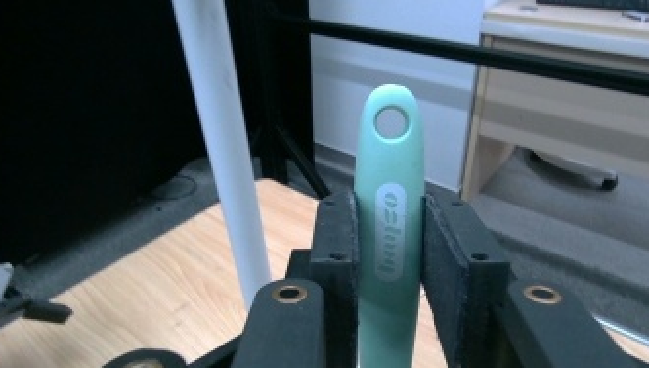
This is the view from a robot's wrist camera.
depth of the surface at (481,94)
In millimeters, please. I'd estimate 1450 mm.
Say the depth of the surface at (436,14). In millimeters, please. It's 1391 mm away.
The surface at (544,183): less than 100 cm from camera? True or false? False
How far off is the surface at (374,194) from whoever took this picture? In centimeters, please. Its depth is about 9.9 cm.
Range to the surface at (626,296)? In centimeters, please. Somewhere near 127.2 cm.
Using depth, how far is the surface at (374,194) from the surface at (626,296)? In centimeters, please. Just about 155.1 cm.
